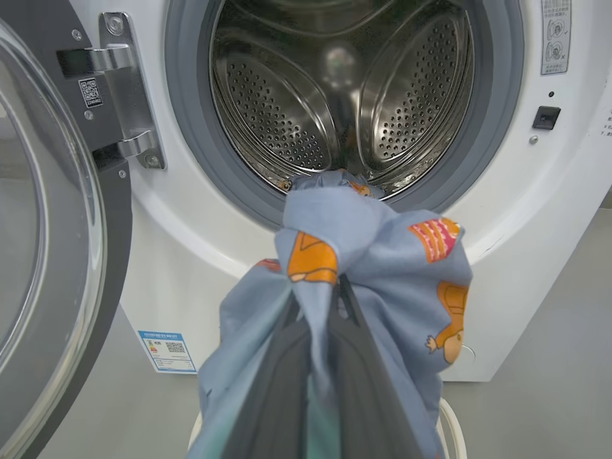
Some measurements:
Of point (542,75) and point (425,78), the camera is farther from point (425,78).
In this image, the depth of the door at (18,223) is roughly 210 mm.
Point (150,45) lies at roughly 279 mm from the camera.
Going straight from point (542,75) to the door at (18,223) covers 439 mm.
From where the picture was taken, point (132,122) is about 305 mm away.
